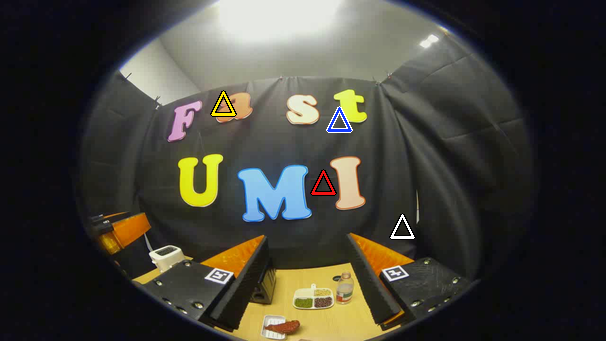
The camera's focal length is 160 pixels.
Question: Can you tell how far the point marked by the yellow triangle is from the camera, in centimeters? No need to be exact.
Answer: roughly 73 cm

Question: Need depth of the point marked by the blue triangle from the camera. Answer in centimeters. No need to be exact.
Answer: roughly 80 cm

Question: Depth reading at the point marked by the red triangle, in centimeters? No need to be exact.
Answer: roughly 74 cm

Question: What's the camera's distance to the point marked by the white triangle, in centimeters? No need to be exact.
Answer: roughly 67 cm

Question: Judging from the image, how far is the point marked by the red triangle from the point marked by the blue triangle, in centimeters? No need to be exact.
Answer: roughly 42 cm

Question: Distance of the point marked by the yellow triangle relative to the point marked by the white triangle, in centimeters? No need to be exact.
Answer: roughly 134 cm

